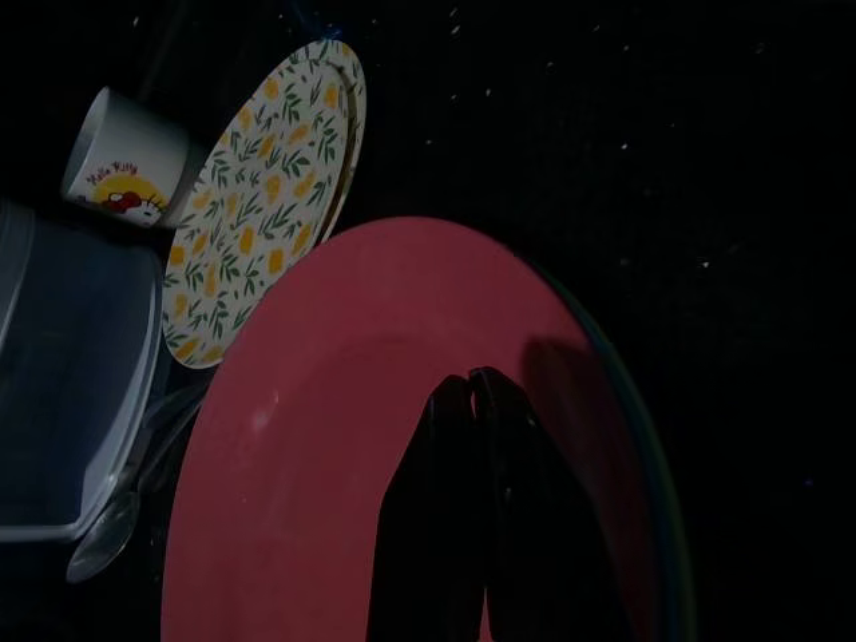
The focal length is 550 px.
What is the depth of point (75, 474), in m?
0.369
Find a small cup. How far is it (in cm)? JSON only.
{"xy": [129, 154], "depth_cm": 36.8}
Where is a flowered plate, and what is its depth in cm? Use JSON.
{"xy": [265, 186], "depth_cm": 32.7}
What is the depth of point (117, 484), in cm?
34.3
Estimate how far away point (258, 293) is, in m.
0.294
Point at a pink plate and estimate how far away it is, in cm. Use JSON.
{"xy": [403, 304], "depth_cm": 17.3}
